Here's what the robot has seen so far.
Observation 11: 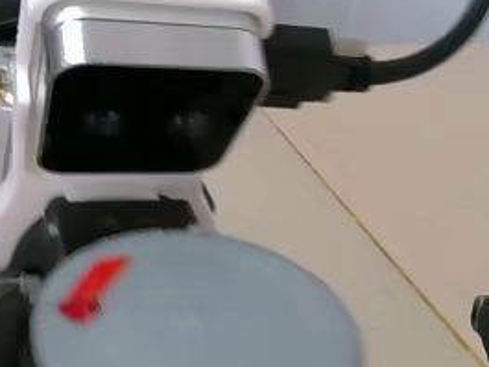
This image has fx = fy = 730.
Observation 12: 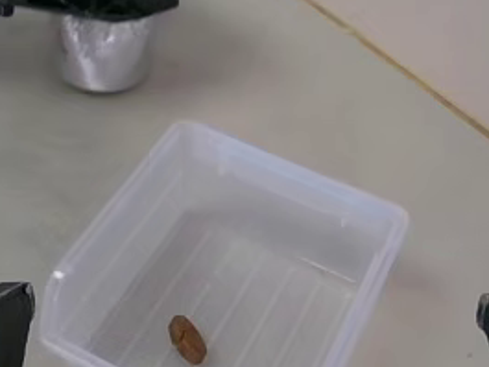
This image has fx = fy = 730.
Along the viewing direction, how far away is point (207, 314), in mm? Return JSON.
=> {"result_mm": 303}
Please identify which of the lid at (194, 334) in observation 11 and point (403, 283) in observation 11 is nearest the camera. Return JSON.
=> {"result": "lid at (194, 334) in observation 11"}
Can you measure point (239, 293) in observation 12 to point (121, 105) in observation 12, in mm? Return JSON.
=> {"result_mm": 122}
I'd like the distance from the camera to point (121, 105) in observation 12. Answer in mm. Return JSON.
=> {"result_mm": 372}
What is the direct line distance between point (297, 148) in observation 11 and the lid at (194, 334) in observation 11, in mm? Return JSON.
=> {"result_mm": 499}
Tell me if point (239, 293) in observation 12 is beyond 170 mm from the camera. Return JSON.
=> {"result": true}
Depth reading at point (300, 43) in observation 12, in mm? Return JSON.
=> {"result_mm": 417}
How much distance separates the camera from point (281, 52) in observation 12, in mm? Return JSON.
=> {"result_mm": 410}
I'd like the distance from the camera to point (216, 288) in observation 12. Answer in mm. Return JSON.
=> {"result_mm": 312}
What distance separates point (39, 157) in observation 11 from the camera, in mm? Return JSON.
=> {"result_mm": 152}
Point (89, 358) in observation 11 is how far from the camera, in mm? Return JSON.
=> {"result_mm": 88}
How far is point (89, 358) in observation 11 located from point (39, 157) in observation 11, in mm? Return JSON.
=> {"result_mm": 74}
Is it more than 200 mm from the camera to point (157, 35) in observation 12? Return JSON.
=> {"result": true}
